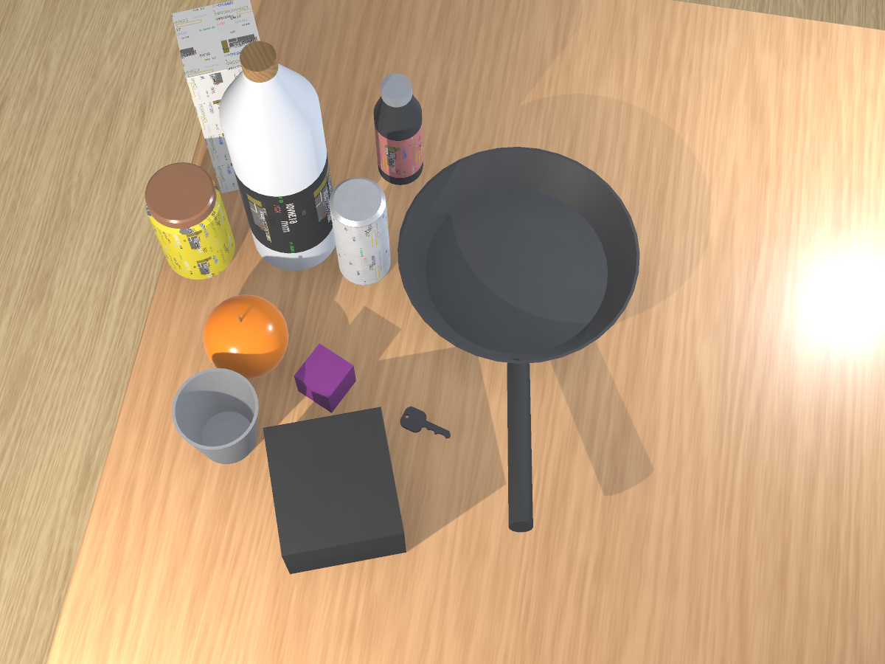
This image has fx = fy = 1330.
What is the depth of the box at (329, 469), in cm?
122.2
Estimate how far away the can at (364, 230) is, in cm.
123.1
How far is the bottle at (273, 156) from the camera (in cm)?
121.7
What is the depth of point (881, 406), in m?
1.298
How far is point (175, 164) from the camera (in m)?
1.262
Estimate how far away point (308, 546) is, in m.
1.171
